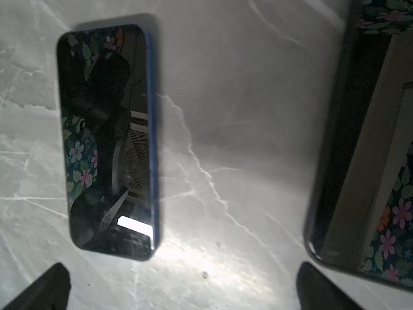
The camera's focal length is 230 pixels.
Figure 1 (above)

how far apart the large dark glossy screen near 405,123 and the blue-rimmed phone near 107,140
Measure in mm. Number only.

166

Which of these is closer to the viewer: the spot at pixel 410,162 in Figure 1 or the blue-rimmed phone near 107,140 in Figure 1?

spot at pixel 410,162 in Figure 1

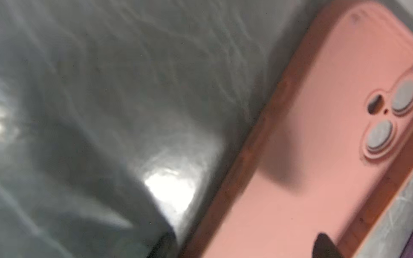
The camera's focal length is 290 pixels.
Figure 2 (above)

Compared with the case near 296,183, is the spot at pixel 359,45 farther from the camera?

No.

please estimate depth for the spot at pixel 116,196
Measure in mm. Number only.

88

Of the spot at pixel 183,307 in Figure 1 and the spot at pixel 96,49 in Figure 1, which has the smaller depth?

spot at pixel 96,49 in Figure 1

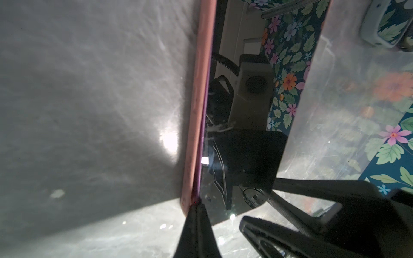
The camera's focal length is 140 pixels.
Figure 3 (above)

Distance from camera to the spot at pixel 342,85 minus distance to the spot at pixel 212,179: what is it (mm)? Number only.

42

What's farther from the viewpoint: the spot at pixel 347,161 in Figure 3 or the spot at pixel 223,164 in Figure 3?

spot at pixel 347,161 in Figure 3

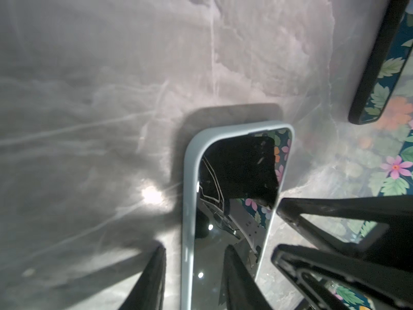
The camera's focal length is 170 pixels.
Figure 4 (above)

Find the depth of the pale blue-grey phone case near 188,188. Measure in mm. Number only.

81

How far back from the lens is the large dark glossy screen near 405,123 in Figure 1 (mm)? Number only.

126

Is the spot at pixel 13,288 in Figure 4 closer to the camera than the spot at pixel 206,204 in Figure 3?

Yes.

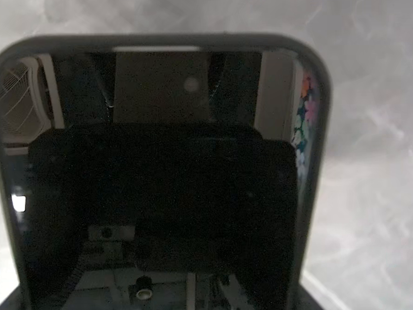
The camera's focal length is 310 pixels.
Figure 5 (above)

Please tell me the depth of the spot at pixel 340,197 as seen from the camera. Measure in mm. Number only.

142

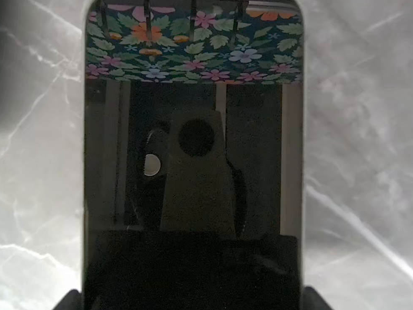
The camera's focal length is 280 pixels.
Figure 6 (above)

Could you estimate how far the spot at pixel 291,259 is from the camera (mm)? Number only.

90

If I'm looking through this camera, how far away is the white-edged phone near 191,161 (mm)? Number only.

90

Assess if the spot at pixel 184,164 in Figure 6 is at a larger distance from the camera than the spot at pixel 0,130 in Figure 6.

No.

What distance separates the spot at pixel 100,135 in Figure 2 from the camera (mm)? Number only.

78

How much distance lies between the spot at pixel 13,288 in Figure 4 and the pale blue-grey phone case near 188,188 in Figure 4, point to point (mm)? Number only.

72

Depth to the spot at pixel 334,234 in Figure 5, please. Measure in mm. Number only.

147

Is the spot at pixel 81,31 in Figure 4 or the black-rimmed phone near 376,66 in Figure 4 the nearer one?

spot at pixel 81,31 in Figure 4

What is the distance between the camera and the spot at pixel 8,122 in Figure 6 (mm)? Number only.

119

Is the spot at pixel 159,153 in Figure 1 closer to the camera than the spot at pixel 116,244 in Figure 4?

No.

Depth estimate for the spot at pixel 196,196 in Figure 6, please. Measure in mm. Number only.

90

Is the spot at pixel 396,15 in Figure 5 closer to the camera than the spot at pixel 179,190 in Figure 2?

No.

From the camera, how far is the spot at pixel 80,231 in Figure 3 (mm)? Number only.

68

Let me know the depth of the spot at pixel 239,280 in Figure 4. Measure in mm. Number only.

69

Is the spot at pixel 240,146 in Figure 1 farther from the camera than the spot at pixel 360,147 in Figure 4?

No.

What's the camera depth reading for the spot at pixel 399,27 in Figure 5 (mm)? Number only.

126

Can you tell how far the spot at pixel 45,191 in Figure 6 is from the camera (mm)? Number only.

122

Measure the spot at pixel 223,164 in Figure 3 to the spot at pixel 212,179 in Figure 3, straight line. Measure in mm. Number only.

12

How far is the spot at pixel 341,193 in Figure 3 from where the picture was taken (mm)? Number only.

101

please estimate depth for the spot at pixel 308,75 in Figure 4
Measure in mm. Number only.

120

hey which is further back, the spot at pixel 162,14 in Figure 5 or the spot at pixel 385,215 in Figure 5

spot at pixel 385,215 in Figure 5

